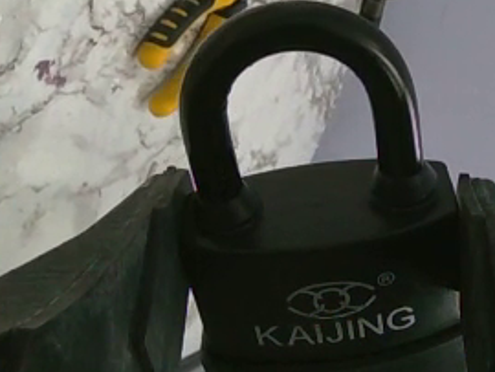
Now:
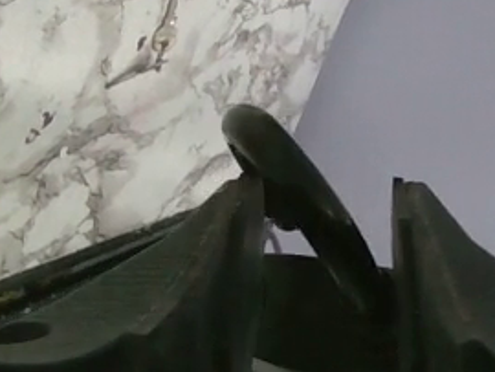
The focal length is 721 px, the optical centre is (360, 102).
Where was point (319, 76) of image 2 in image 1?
hidden
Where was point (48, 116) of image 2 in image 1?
hidden
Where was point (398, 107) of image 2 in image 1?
hidden
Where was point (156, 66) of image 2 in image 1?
hidden
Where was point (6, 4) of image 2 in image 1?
out of view
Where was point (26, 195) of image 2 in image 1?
out of view
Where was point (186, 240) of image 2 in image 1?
on the gripper
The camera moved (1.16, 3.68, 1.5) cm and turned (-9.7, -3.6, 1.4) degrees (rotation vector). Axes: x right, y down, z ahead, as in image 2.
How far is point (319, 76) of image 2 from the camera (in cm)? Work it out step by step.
In image 1: hidden, so can't triangulate
Estimated depth ≈ 88.7 cm
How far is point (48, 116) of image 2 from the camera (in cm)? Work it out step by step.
In image 1: hidden, so can't triangulate
Estimated depth ≈ 35.8 cm
